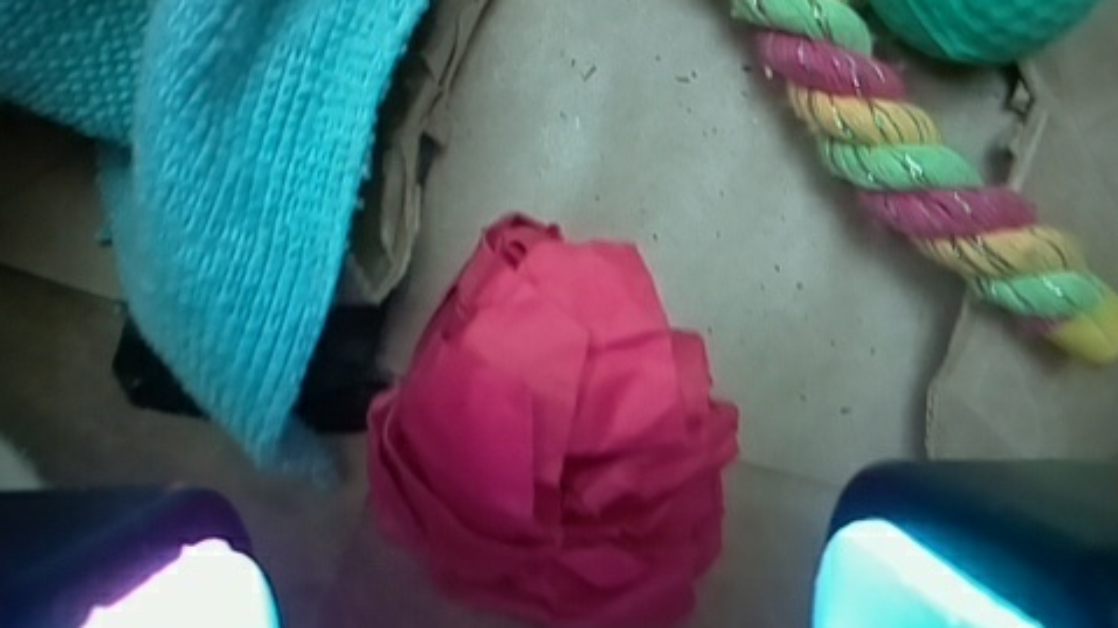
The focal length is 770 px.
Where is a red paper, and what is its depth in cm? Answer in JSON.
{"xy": [554, 442], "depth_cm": 9.9}
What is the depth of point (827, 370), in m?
0.145
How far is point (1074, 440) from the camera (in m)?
0.139
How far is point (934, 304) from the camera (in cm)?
14.5
